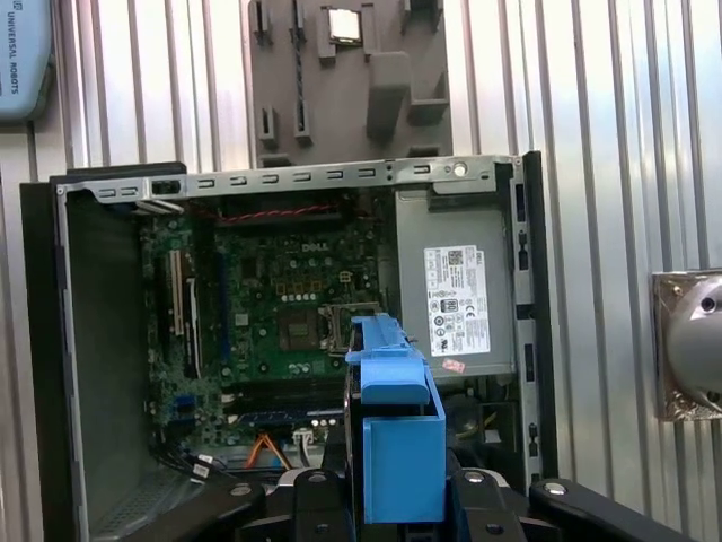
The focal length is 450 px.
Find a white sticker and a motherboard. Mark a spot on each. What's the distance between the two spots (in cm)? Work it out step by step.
White sticker: pixel (455, 268), depth ≈ 32.1 cm
Motherboard: pixel (254, 293), depth ≈ 46.2 cm
Difference across the image ≈ 17.8 cm
Depth difference = 46.2 - 32.1 = 14.1 cm
Total distance = √(difference across the image² + depth difference²) = √(17.8² + 14.1²) = 22.7 cm
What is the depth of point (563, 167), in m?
0.481
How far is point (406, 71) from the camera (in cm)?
33.4
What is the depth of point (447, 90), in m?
0.438
